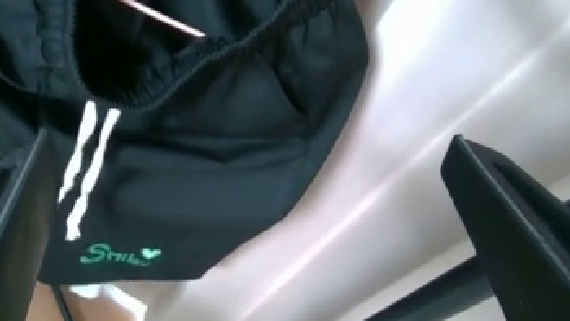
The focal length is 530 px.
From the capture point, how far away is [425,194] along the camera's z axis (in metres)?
0.529

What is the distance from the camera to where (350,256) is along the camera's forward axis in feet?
2.095

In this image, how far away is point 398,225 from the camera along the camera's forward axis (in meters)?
0.570

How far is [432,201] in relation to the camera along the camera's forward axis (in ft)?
1.728

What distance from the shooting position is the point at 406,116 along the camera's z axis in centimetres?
51.1

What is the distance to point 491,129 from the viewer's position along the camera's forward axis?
454 millimetres

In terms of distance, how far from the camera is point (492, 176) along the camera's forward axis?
141 mm

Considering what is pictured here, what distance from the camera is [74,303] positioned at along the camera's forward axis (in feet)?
3.757
